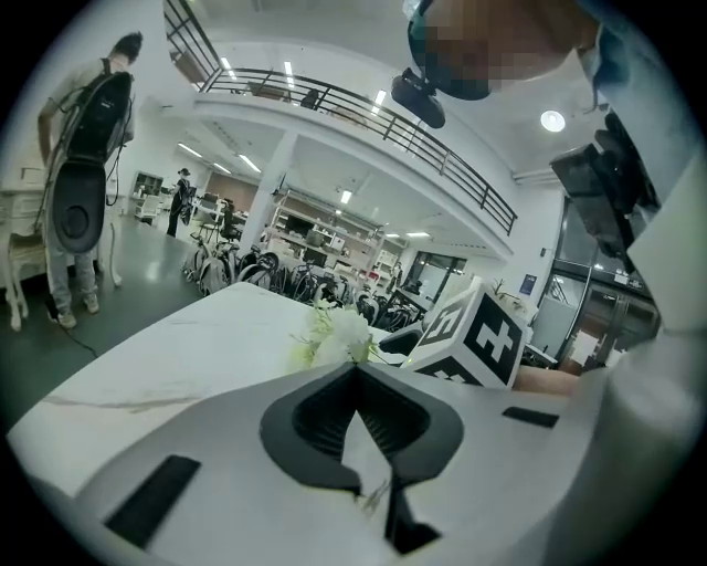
point (439, 190) camera range: 2.52 m.
d(point (441, 207), point (439, 190)): 0.30 m.
depth to point (242, 287): 0.37 m.
point (405, 145) depth from viewpoint: 2.47 m.
depth of point (441, 207): 2.66 m.
z offset point (467, 255) from point (394, 324): 2.04 m.
true distance point (467, 255) to point (242, 287): 5.57 m.
direct distance point (394, 324)–point (229, 222): 4.34 m.
